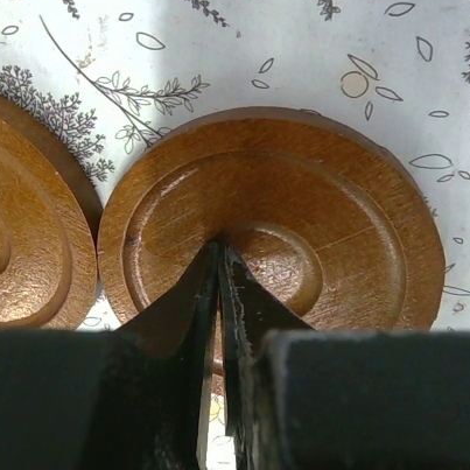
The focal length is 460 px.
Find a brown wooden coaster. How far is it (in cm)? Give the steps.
Pixel: (327, 218)
Edges: (105, 210), (434, 223)
Apparent size = sqrt((434 - 105)^2 + (223 - 210)^2) = 329 px
Actual size ≈ 9.9 cm
Depth = focal length * actual size / apparent size = 460 * 9.9 / 329 = 13.8 cm
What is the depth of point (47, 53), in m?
0.136
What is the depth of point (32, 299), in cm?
16.9
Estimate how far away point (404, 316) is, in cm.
14.3
